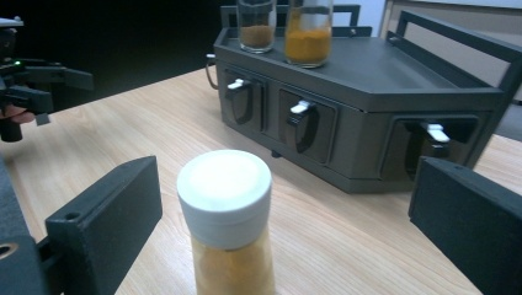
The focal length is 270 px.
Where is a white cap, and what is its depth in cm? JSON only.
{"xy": [225, 178], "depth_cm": 16.4}
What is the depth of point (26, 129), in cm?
51.9
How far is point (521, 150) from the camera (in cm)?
40.9
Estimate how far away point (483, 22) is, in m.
1.155
